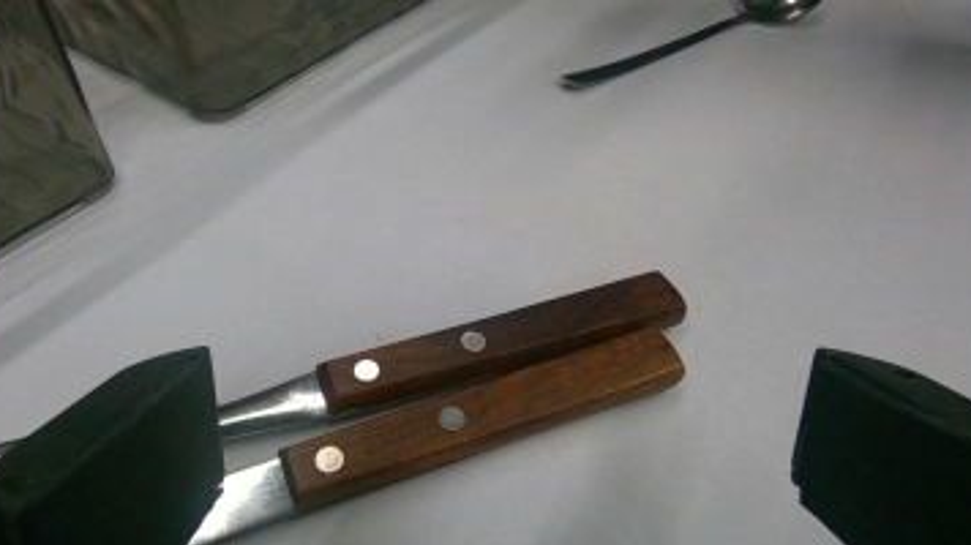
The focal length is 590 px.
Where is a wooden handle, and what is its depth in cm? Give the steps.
Position in the image: (467, 421)
Edge pixels: (287, 482), (675, 352)
Span in pixels = √((675 - 287)² + (482 - 352)²) = 409 px
Physical span ≈ 9.8 cm
Distance = focal length × physical span / span in pixels = 590 × 9.8 / 409 = 14.1 cm
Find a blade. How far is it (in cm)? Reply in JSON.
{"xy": [255, 502], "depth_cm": 12.2}
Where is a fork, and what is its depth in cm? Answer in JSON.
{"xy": [391, 374], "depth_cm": 13.8}
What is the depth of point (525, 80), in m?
0.240
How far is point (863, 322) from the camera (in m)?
0.179
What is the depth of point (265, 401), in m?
0.135
